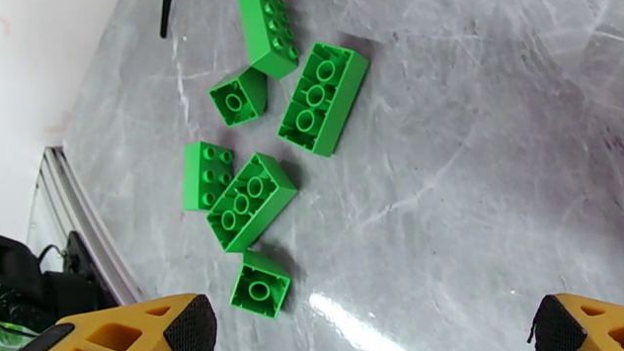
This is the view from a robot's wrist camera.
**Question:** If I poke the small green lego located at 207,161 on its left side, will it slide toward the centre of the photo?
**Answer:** yes

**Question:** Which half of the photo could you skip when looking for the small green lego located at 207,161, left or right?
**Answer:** right

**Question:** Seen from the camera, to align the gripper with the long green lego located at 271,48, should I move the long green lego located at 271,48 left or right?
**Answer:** right

